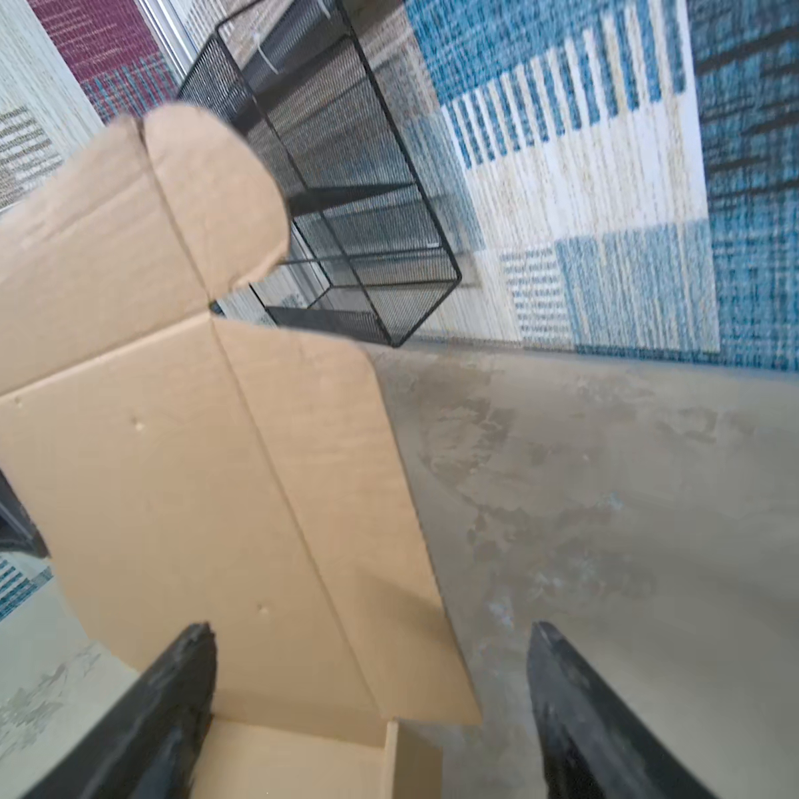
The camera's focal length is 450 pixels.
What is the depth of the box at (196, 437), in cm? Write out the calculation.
Physical size ≈ 20.3 cm
Edge pixels: (18, 204), (412, 719)
Size in the image = √((412 − 18)² + (719 − 204)²) = 648 px
Distance = focal length × physical size / size in the image = 450 × 20.3 / 648 = 14.1 cm
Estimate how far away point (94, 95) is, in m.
0.65
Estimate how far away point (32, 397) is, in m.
0.18
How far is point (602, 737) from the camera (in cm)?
6.6
